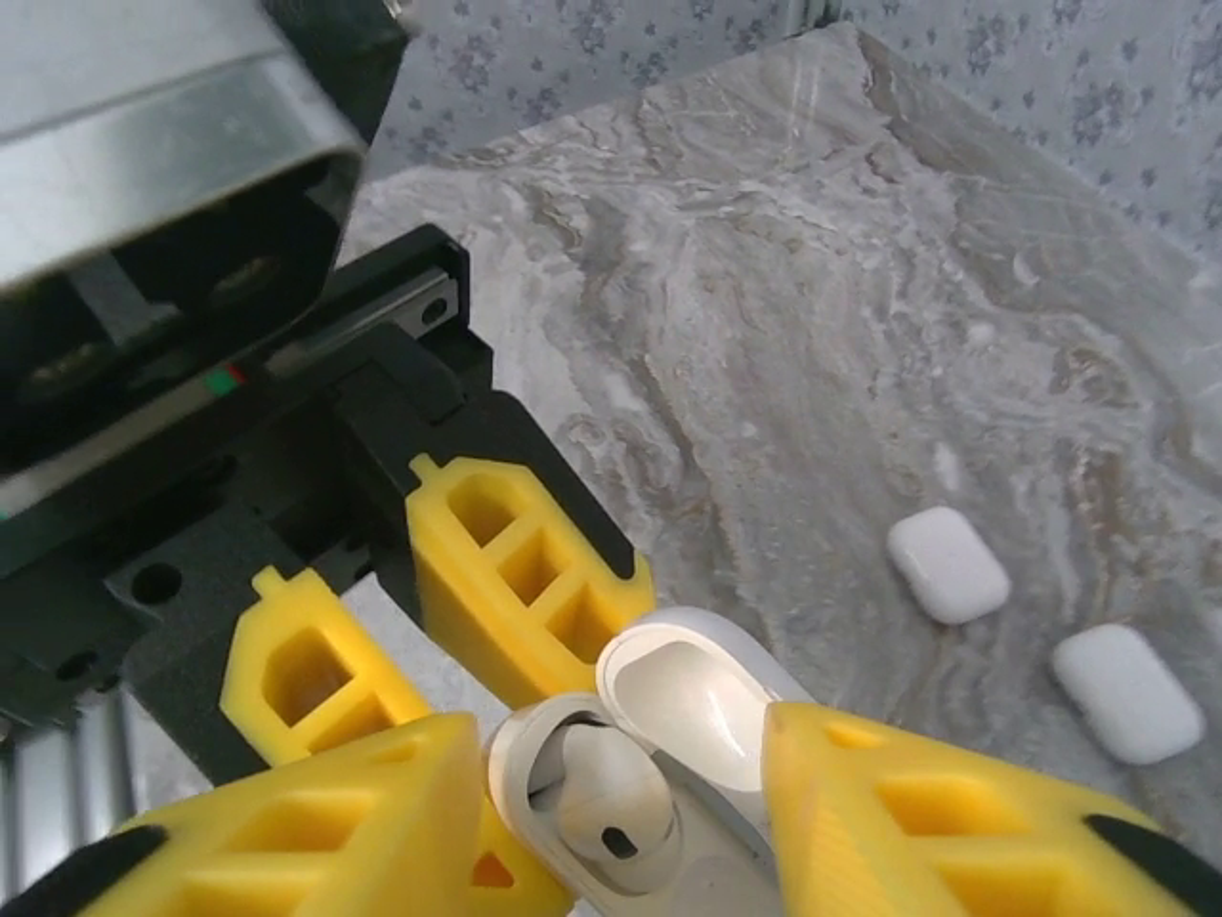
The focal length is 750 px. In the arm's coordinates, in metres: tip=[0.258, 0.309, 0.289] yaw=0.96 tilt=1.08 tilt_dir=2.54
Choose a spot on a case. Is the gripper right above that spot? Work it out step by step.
Case: at (543, 755)
Where the gripper would land: (623, 751)
Offset right in the picture ≈ -0.011 m
Offset up in the picture ≈ 0.000 m
Picture right, in the arm's axes = (cos(yaw), sin(yaw)) = (cos(0.96), sin(0.96)) = (0.574, 0.819)
Picture up, in the arm's axes = (-sin(yaw), cos(yaw)) = (-0.819, 0.574)
Move = offset right × picture right + offset up × picture up = -0.011 × (0.574, 0.819) + 0.000 × (-0.819, 0.574) = (-0.006, -0.009) m
Goal = tip + move = (0.258, 0.309) + (-0.006, -0.009) = (0.252, 0.300) m
Distance to move = √((-0.006)² + (-0.009)²) = 0.011 m
Lined up (within 0.02 m)? 0.011 < 0.02, so yes
